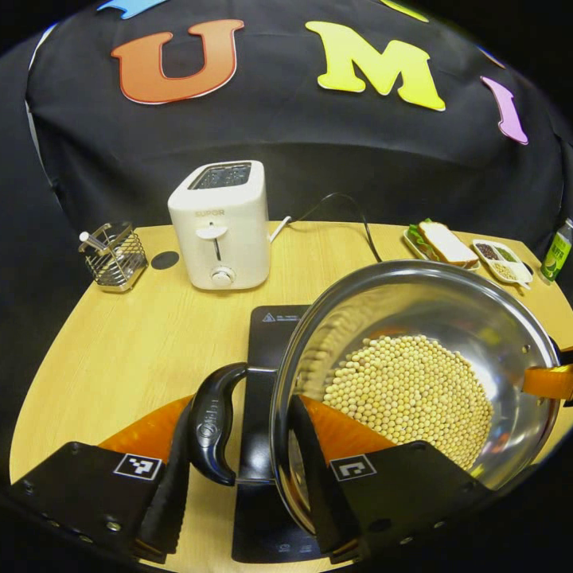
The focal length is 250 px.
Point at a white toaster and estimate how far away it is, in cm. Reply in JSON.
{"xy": [219, 200], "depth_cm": 26.2}
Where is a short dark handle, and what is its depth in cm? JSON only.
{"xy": [212, 400], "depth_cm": 11.2}
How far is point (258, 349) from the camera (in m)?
0.233
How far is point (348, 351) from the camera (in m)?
0.190
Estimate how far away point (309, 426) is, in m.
0.096
